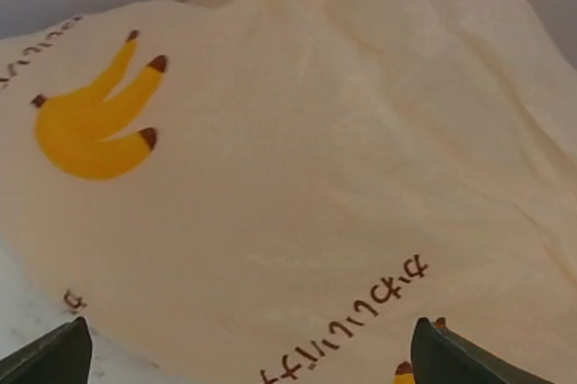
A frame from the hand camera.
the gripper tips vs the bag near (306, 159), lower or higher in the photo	lower
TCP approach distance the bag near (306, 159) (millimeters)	67
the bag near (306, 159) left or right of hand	right
